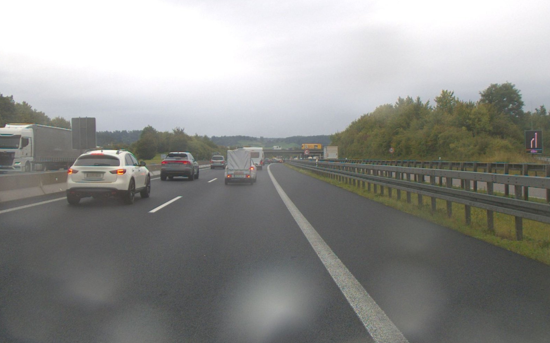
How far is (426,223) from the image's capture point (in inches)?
518

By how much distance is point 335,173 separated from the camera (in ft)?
114

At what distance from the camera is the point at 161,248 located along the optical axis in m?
9.56

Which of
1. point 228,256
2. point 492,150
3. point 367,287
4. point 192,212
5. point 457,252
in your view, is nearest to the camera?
point 367,287

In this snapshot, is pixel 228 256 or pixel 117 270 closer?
pixel 117 270

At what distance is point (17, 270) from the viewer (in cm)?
739

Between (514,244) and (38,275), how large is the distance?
25.8 ft

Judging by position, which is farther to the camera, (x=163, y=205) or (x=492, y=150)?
(x=492, y=150)

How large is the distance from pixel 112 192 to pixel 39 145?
3688 cm

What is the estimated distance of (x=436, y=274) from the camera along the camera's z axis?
24.3ft

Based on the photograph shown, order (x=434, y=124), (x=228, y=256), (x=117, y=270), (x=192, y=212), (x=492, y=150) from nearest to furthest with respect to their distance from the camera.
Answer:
(x=117, y=270) → (x=228, y=256) → (x=192, y=212) → (x=492, y=150) → (x=434, y=124)

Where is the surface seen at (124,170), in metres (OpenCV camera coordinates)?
(-4.47, -0.04, 16.55)

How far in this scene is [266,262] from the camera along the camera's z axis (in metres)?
8.25

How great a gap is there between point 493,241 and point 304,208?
6681 mm

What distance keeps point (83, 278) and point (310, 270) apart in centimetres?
294

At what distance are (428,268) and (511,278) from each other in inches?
42.9

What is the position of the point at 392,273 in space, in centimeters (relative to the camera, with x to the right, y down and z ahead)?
(158, 130, 757)

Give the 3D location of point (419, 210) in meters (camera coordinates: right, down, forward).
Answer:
(4.05, 1.03, 15.77)

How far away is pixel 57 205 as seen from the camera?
654 inches

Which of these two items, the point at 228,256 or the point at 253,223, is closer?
the point at 228,256

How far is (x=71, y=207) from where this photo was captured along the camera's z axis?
16.1 m

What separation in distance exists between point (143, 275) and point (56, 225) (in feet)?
19.6

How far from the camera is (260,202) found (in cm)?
1839
